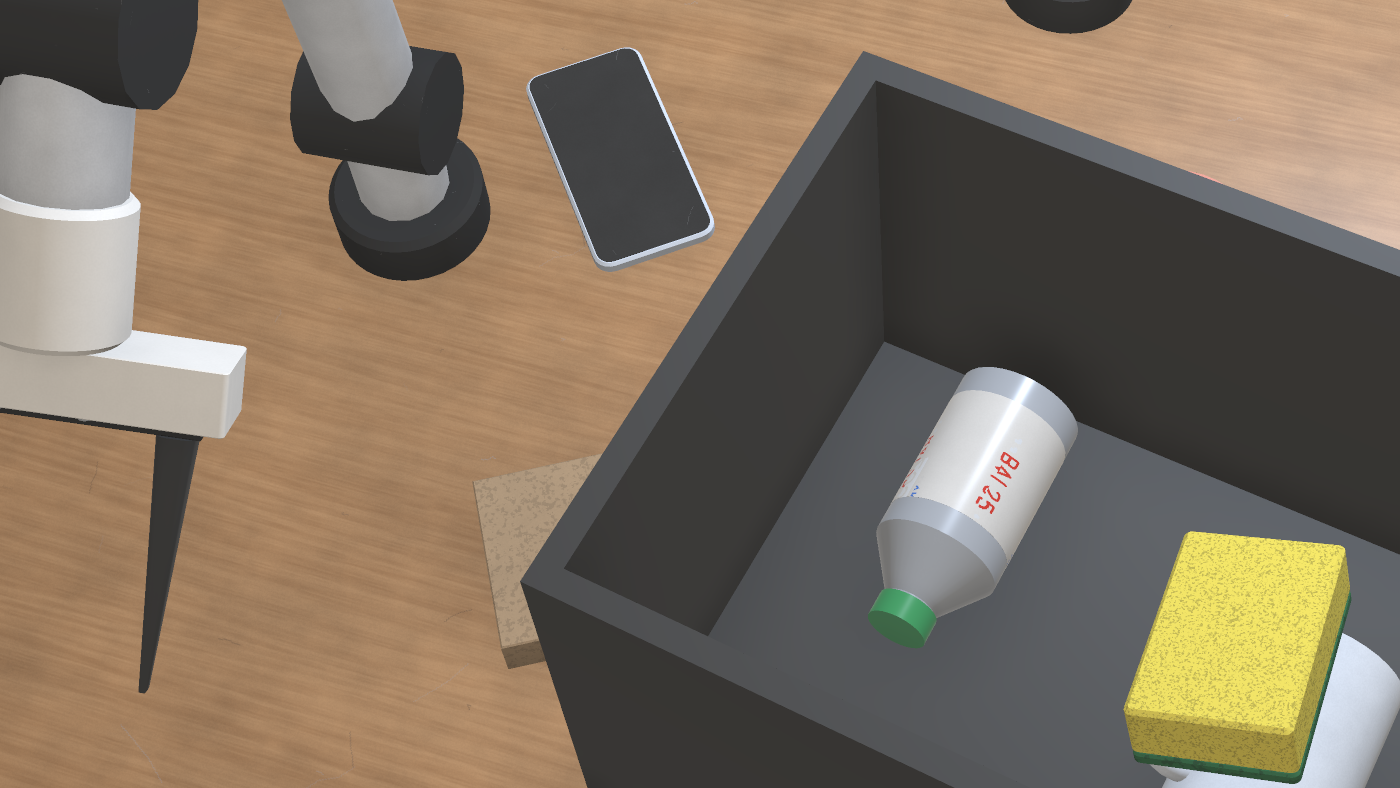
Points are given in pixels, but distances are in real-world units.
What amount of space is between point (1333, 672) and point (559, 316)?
0.454 metres

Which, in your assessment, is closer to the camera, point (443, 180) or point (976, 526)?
point (976, 526)

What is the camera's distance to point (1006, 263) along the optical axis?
112.7 cm

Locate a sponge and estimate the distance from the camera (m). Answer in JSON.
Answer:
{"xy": [1240, 656], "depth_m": 0.993}

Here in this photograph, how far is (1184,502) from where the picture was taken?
118.2 cm

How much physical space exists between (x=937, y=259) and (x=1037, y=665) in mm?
202

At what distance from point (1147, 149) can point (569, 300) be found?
0.327 meters

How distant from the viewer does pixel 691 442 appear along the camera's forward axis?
40.47 inches

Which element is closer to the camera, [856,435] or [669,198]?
[856,435]

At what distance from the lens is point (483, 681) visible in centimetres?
116.6

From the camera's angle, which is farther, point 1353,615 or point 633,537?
point 1353,615

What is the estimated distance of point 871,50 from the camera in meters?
1.353

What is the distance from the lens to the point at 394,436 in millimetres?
1245

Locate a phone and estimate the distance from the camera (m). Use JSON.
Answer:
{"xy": [619, 159], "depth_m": 1.317}

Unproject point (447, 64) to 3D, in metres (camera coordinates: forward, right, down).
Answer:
(1.215, -0.129, -0.169)

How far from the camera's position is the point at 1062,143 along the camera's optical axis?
1035 mm

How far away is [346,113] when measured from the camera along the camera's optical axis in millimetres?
1196

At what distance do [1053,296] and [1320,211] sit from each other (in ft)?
0.727

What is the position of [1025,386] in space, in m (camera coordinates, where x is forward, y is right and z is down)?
(1.152, 0.158, -0.004)
